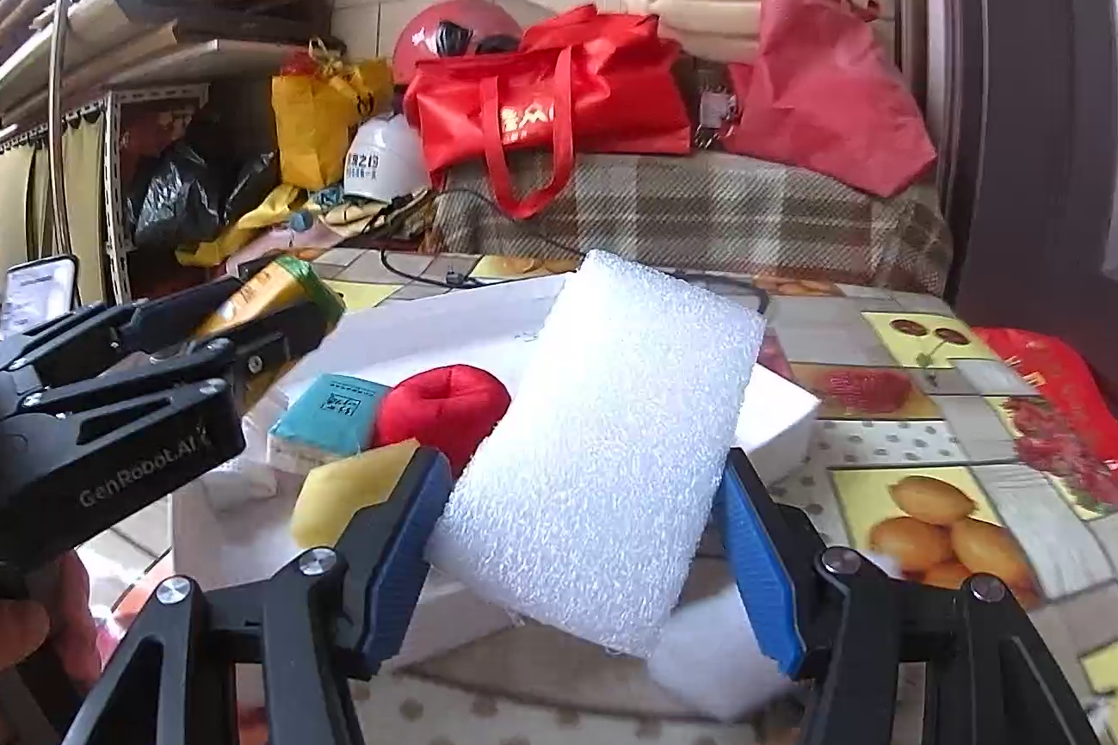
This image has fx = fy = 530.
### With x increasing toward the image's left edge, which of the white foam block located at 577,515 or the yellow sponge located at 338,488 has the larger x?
The yellow sponge.

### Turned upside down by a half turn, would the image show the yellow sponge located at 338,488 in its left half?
No.

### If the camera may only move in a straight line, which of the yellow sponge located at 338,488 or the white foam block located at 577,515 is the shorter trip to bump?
The white foam block.

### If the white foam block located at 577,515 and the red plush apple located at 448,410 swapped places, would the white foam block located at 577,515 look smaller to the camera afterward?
Yes.

